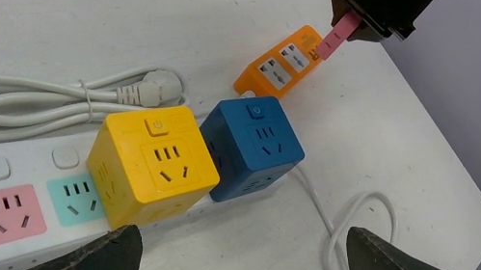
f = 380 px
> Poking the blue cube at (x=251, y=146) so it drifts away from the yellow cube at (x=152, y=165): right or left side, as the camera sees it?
Left
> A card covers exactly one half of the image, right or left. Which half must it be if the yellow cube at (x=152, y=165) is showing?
Right
